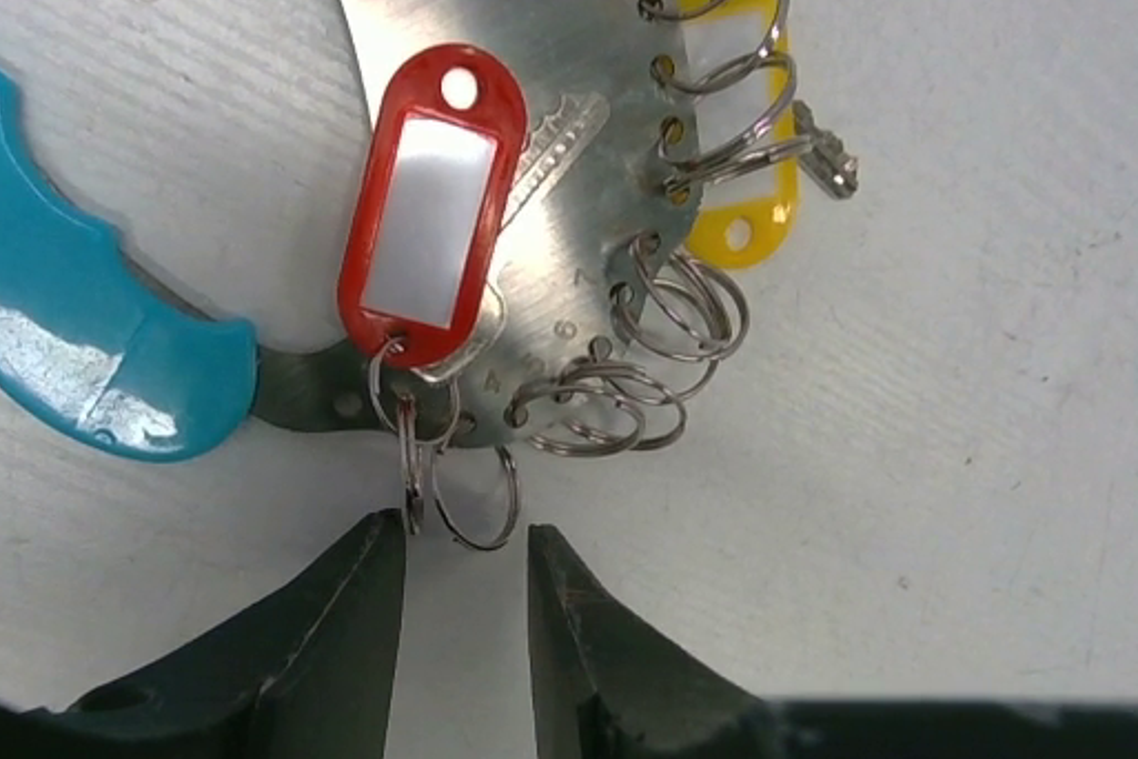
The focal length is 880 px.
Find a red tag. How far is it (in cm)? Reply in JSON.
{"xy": [453, 118], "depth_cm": 13.1}
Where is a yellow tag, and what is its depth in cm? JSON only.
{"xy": [739, 229], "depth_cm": 15.5}
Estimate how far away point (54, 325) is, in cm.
12.9
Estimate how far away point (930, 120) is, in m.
0.159
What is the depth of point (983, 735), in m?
0.033
